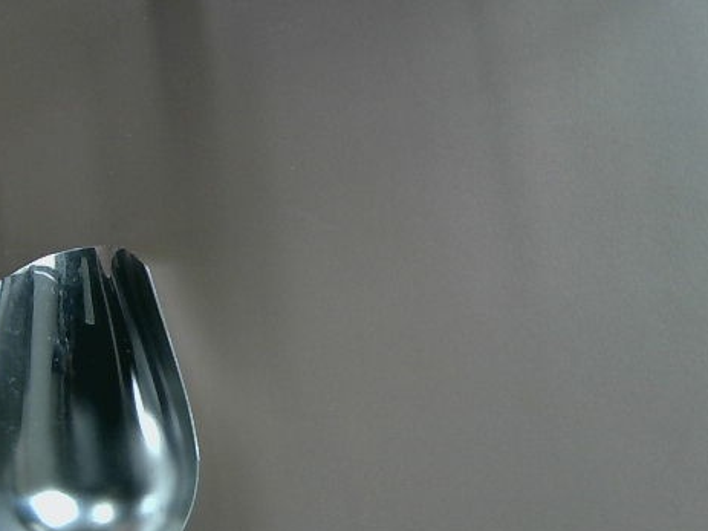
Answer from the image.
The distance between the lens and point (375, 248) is 33.6 cm.
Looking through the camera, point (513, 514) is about 34.1 cm away.
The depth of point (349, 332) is 33.6 cm.
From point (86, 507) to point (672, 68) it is 33.2 cm.
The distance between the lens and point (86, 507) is 30.2 cm.
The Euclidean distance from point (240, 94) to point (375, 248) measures 9.7 cm.
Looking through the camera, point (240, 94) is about 33.2 cm away.
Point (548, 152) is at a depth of 33.8 cm.
